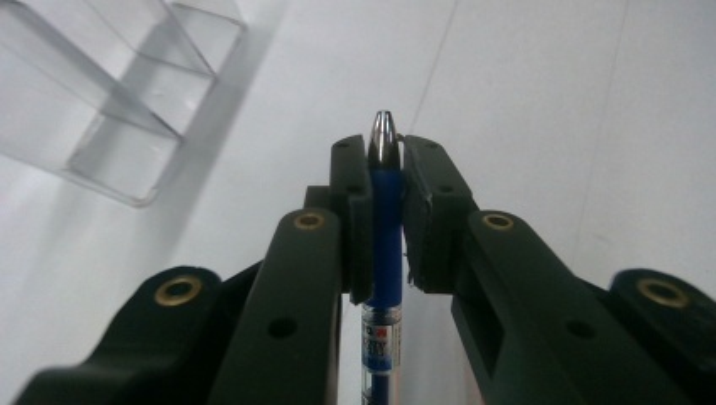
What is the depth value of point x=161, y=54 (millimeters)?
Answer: ~216 millimeters
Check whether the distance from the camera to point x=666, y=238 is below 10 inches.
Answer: yes
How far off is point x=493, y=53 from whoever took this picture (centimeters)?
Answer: ~20.6 centimeters
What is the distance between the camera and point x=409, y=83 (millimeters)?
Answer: ~204 millimeters
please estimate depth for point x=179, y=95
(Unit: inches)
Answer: ~8.2 inches
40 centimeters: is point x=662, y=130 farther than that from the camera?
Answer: no
